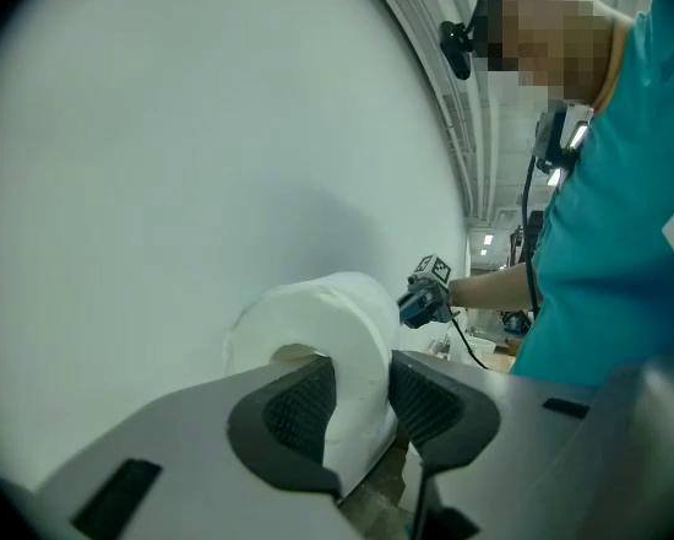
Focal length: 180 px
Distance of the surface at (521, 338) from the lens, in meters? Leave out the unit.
2.392
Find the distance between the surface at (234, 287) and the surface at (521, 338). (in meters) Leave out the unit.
4.365
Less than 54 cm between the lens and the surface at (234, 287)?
Yes
